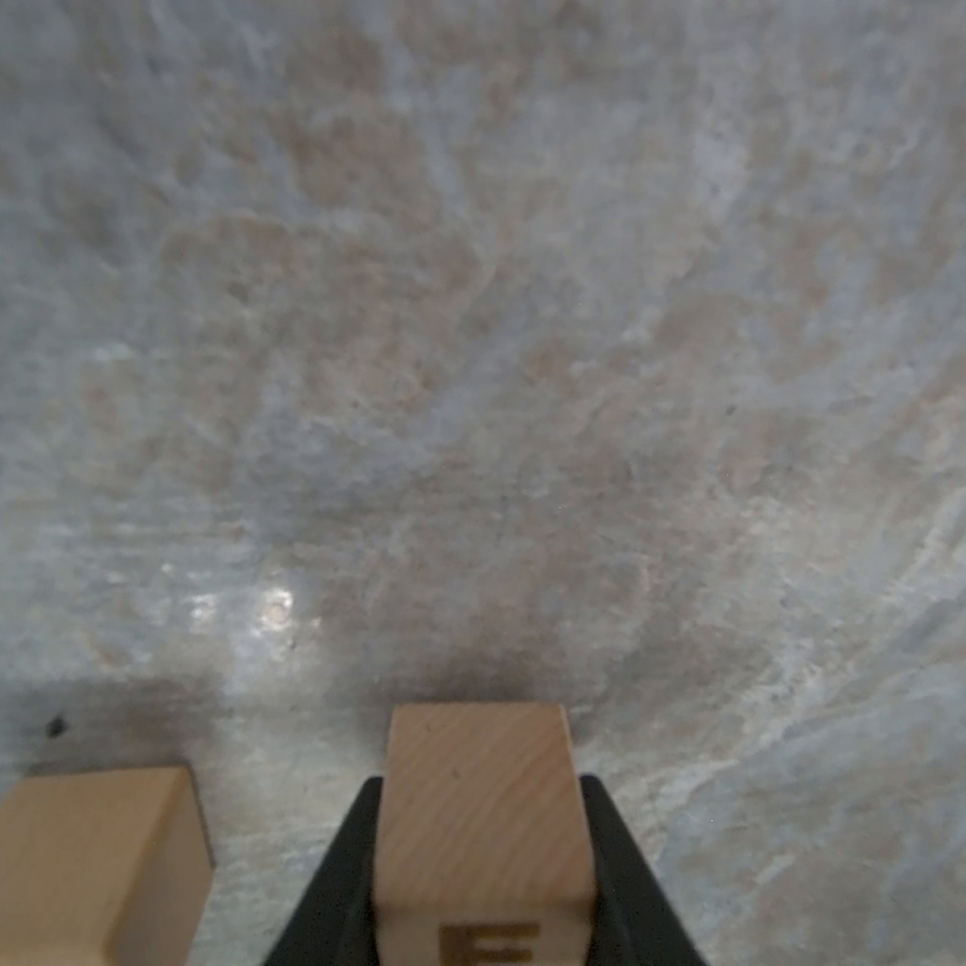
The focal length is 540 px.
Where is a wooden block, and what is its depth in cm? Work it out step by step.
Position in the image: (486, 873)
Edge pixels: (377, 834), (588, 834)
Apparent size = 588 - 377 = 211 px
Actual size: about 2.9 cm
Distance = focal length * actual size / apparent size = 540 * 2.9 / 211 = 7.4 cm
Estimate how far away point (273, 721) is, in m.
0.097
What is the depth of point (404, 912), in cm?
6.9
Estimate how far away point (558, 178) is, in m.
0.070
